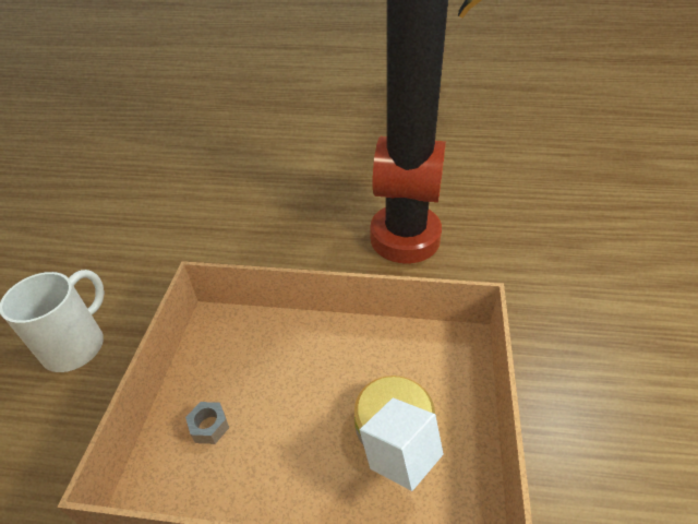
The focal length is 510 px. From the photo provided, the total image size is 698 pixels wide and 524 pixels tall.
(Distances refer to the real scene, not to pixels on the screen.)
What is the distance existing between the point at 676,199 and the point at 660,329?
29.1cm

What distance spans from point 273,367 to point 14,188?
0.632 m

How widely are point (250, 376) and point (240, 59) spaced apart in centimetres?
92.0

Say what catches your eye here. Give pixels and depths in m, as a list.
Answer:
- mug (59,329): 0.577 m
- nut (203,414): 0.560 m
- block (401,442): 0.432 m

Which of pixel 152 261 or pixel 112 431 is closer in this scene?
pixel 112 431

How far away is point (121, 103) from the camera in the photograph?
111.0 cm

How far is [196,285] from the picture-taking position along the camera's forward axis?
2.187 ft

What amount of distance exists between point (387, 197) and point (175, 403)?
0.369 m

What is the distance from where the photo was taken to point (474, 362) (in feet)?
1.991

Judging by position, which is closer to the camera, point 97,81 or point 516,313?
point 516,313

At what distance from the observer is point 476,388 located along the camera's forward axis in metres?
0.583

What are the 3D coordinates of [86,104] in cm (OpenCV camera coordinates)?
(-57.7, -34.7, 111.2)

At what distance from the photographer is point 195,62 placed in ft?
4.088

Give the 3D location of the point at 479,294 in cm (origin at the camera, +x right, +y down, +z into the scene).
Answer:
(15.7, 3.9, 61.0)

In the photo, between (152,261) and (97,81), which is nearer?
(152,261)

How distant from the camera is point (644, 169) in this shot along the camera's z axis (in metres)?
0.873

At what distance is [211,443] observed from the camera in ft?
1.788

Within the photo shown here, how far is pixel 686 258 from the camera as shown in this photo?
72.1 centimetres
